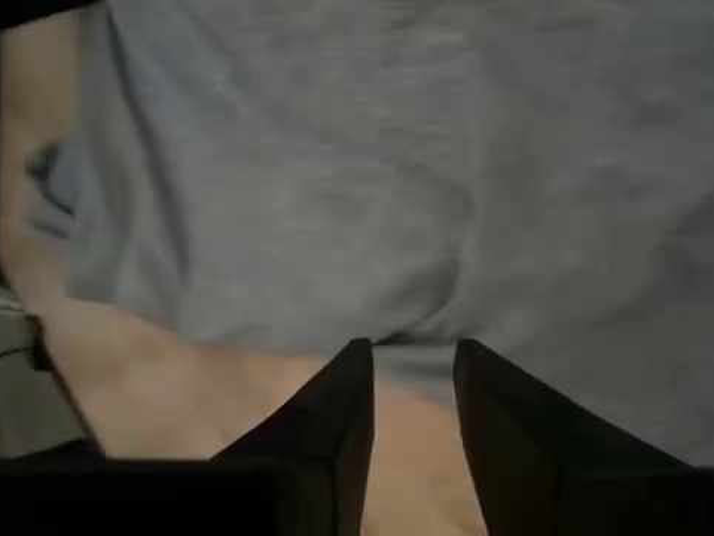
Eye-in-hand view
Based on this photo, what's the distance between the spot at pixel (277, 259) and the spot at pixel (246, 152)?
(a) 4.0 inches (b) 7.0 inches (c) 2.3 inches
c
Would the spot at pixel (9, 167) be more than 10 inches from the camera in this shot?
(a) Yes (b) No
a
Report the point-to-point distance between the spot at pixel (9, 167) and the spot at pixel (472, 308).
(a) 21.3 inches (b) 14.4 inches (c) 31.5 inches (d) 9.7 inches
a
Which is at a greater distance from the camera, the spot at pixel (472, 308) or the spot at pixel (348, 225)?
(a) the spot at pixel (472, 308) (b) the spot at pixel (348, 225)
b
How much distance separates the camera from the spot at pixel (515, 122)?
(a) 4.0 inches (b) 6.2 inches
b
